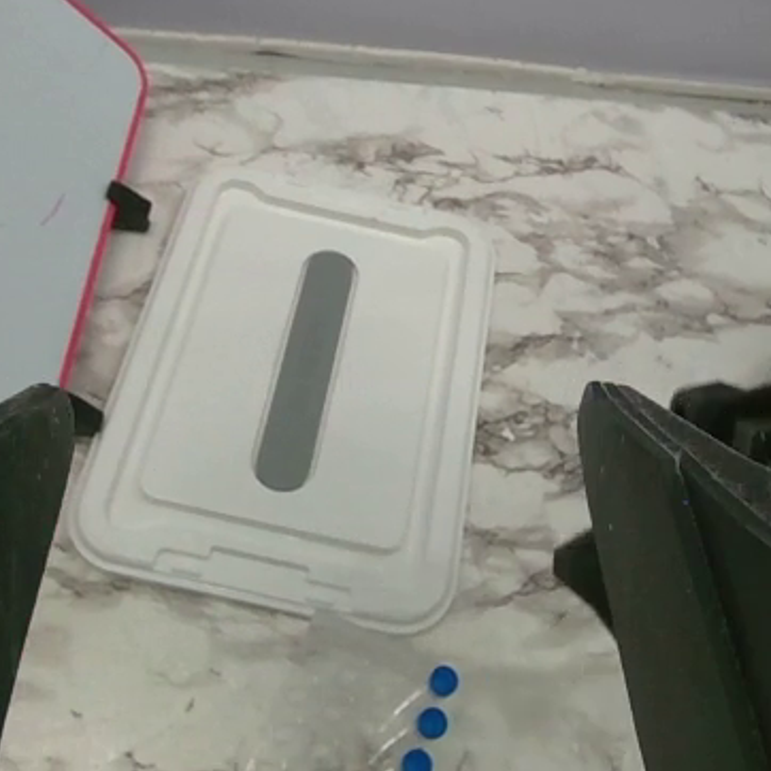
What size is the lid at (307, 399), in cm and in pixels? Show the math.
Real size ≈ 21.3 cm
Opposite edges: (125, 360), (473, 435)
Apparent size = √((473 − 125)² + (435 − 360)²) = 356 px
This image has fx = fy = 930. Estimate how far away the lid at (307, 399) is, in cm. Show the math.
Distance from the camera = focal length × real size / apparent size = 930 × 21.3 / 356 = 55.6 cm
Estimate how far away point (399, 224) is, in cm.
64.2
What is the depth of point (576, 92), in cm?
76.3
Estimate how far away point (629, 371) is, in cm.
61.8
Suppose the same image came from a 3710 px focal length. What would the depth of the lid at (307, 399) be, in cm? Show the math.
Distance from the camera = focal length × real size / apparent size = 3710 × 21.3 / 356 = 222.0 cm
